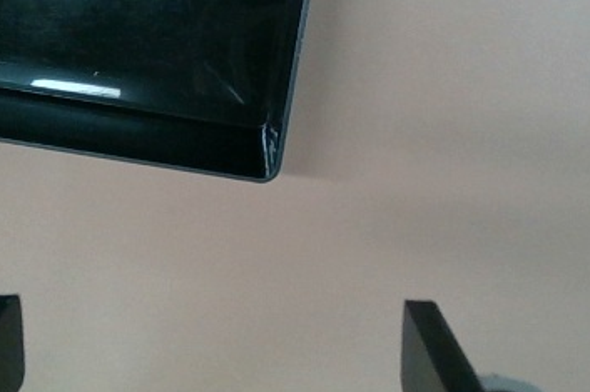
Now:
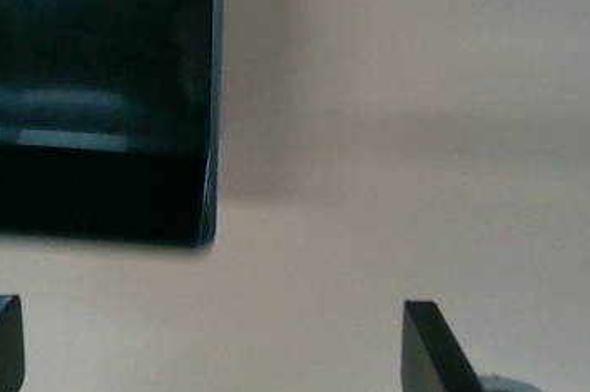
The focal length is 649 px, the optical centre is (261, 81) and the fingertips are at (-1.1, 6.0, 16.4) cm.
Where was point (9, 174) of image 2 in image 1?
[108, 120]
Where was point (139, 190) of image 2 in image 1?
[215, 141]
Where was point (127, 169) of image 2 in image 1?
[201, 128]
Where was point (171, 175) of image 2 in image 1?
[236, 137]
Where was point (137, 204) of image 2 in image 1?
[217, 148]
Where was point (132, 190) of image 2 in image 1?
[210, 141]
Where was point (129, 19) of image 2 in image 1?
[217, 19]
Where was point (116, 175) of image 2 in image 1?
[192, 131]
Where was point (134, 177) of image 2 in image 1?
[209, 135]
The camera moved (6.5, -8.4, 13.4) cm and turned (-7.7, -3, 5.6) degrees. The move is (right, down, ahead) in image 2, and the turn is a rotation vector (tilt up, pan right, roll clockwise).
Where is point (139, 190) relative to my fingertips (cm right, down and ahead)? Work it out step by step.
Match in image 1: (215, 141)
Lens distortion: small
With the camera's turn undone = (215, 141) rotated by (7.7, 3, -5.6) degrees = (251, 56)
Disparity in y = 56 - 190 = -134 px
Pixels from centre = 56 - 81 = -25 px
Depth = (focal length * move down - pixels from centre * move ahead) / disparity = (649 * (-8.4) - (-25) * 13.4) / (-134) = (-5451.6 - (-335)) / (-134) = -5116.6 / (-134) = 38.2 cm
Right of the camera = (x - centre x) * depth / focal length = (139 - 261) * 38.2 / 649 = -7.2 cm
Down from the camera = (y - centre y) * depth / focal length = (190 - 81) * 38.2 / 649 = 6.4 cm
From the fingertips = (right, down, depth) - fingertips = (-7.2, 6.4, 38.2) - (-1.1, 6.0, 16.4) = (-6.1, 0.4, 21.8) cm
Between the fingers? no
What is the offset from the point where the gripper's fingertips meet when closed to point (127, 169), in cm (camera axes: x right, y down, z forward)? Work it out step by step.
Match in image 1: (201, 128)
Lens distortion: small
With the camera's turn undone = (201, 128) rotated by (7.7, 3, -5.6) degrees = (236, 45)
Disparity in y = 45 - 169 = -124 px
Pixels from centre = 45 - 81 = -36 px
Depth = (focal length * move down - pixels from centre * move ahead) / disparity = (649 * (-8.4) - (-36) * 13.4) / (-124) = (-5451.6 - (-482.4)) / (-124) = -4969.2 / (-124) = 40.1 cm
Right of the camera = (x - centre x) * depth / focal length = (127 - 261) * 40.1 / 649 = -8.3 cm
Down from the camera = (y - centre y) * depth / focal length = (169 - 81) * 40.1 / 649 = 5.4 cm
From the fingertips = (right, down, depth) - fingertips = (-8.3, 5.4, 40.1) - (-1.1, 6.0, 16.4) = (-7.2, -0.6, 23.7) cm
Between the fingers? no
